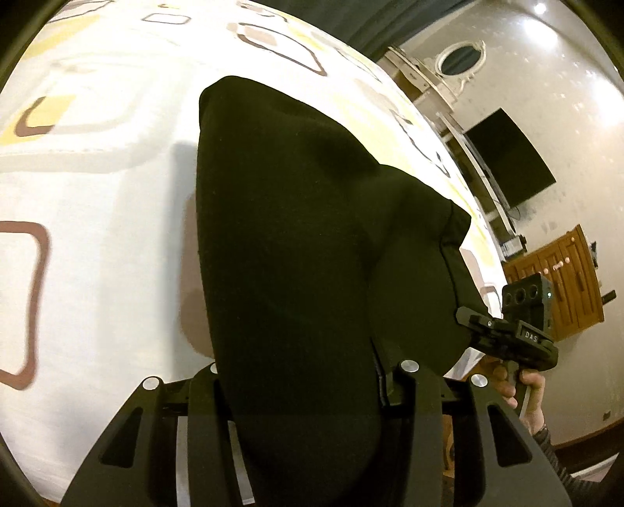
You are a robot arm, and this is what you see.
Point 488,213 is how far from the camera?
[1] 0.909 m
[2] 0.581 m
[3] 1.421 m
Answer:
[3]
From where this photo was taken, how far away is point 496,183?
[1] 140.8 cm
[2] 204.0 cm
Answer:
[1]
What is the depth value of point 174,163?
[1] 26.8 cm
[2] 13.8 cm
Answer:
[2]
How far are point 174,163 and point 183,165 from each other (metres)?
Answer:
0.007 m
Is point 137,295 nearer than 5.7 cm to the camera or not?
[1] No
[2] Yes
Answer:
[1]
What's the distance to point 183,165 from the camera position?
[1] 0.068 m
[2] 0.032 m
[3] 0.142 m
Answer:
[3]
